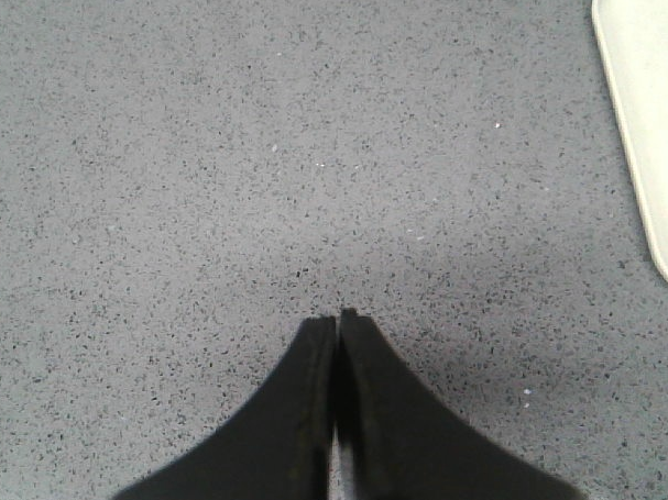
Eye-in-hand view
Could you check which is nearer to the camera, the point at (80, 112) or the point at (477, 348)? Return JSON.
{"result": "point at (477, 348)"}
